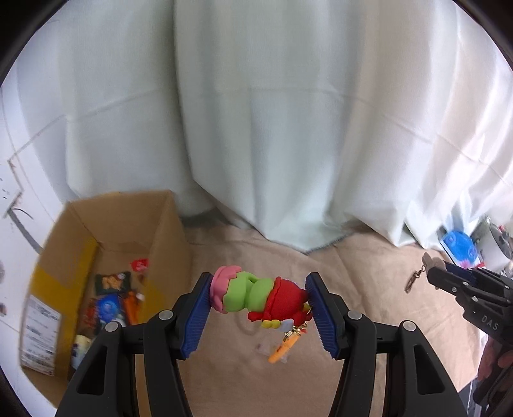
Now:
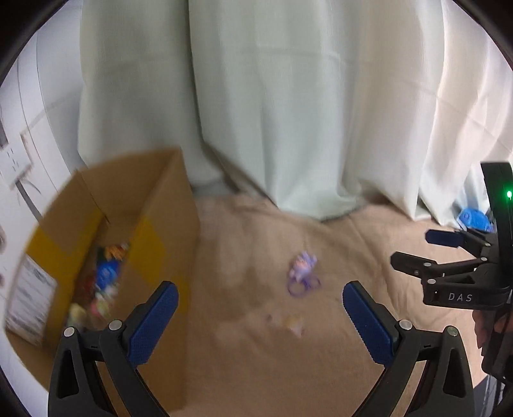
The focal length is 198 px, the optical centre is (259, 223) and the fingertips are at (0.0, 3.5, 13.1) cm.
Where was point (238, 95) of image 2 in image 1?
[228, 136]
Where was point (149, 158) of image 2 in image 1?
[141, 198]
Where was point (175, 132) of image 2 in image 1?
[163, 169]
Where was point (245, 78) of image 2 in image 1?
[236, 119]
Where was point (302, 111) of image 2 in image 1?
[293, 149]
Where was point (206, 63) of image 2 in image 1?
[195, 102]
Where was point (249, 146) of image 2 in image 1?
[238, 186]
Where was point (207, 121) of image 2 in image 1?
[196, 161]
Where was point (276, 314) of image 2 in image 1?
[264, 342]
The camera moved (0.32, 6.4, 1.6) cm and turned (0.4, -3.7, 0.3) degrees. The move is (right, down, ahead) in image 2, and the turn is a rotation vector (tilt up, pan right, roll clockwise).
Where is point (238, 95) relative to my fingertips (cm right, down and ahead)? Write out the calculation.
In image 1: (228, 136)
Lens distortion: too large to triangulate
Depth by eye ≈ 22.6 cm
Right of the camera ≈ -2.9 cm
Down from the camera ≈ -17.4 cm
Offset = (right, down, depth) - fingertips = (-2.9, -17.4, 22.6) - (0.0, 3.5, 13.1) = (-2.9, -20.9, 9.5) cm
Between the fingers? no
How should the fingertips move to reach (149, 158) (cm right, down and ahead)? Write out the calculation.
In image 1: (141, 198)
Lens distortion: too large to triangulate
Depth by eye ≈ 26.1 cm
Right of the camera ≈ -17.1 cm
Down from the camera ≈ -10.1 cm
Offset = (right, down, depth) - fingertips = (-17.1, -10.1, 26.1) - (0.0, 3.5, 13.1) = (-17.1, -13.6, 13.0) cm
Between the fingers? no
